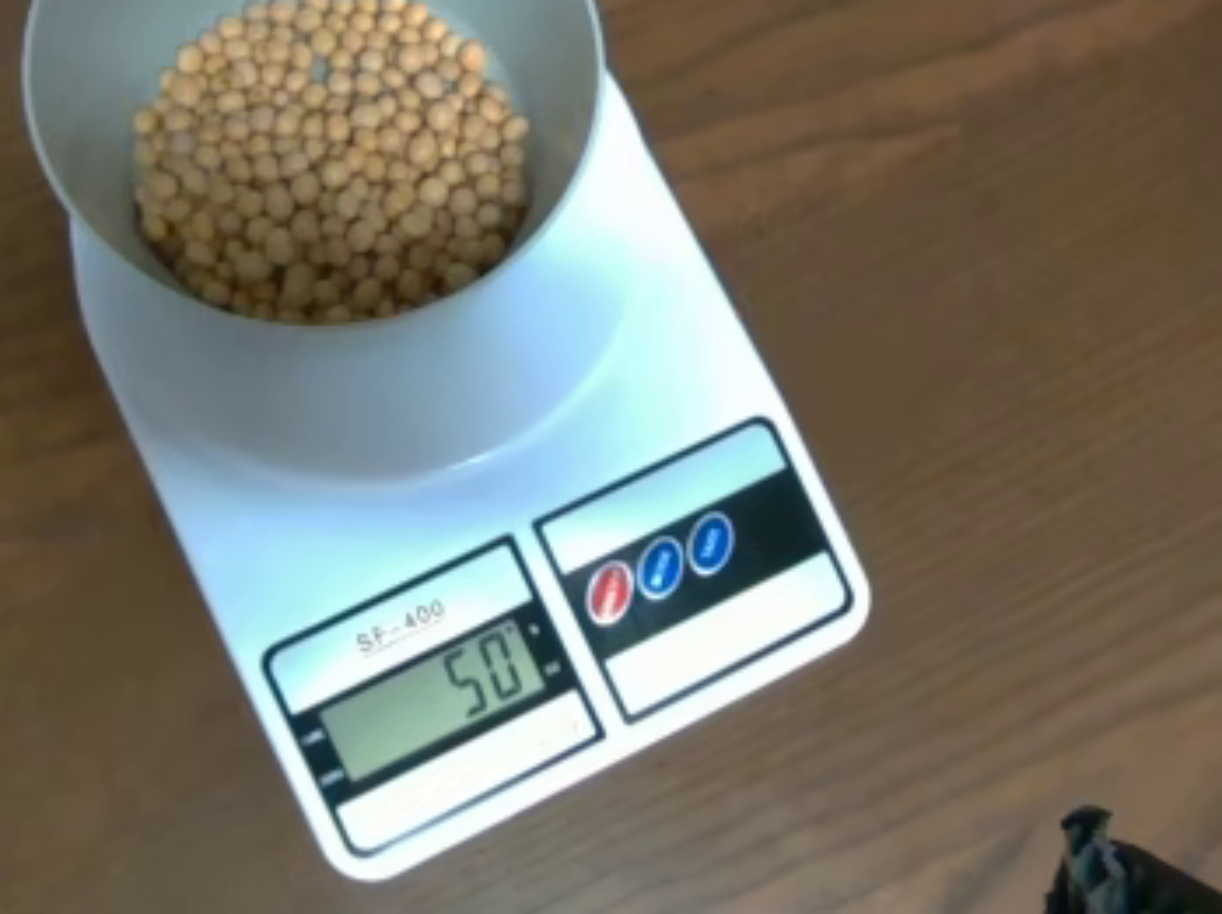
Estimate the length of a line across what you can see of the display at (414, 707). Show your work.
Actual span ≈ 5.2 cm
Endpoints: (332, 746), (529, 654)
Span in pixels = √((529 - 332)² + (746 - 654)²) = 217 px
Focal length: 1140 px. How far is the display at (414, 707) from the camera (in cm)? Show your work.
Distance from the camera = focal length · actual span / span in pixels = 1140 · 5.2 / 217 = 27.3 cm
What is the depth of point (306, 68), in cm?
27.6
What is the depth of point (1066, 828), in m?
0.298
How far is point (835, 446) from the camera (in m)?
0.317
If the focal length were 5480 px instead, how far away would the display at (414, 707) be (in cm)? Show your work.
Distance from the camera = focal length · actual span / span in pixels = 5480 · 5.2 / 217 = 131.3 cm
